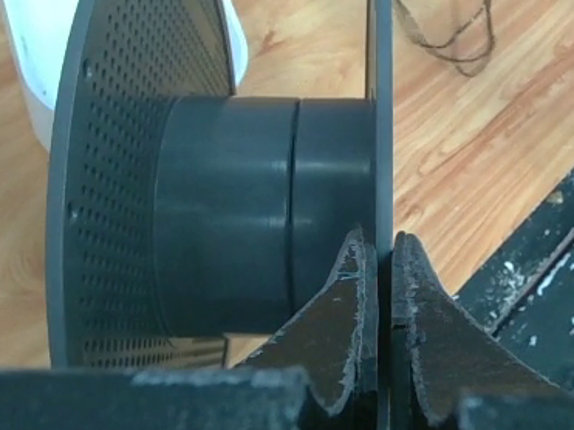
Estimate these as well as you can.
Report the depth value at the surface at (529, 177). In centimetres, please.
46.9 cm
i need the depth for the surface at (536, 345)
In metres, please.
0.431 m
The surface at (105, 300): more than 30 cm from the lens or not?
no
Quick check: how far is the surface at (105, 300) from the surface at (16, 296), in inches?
8.8 in
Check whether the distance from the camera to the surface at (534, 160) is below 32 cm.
no
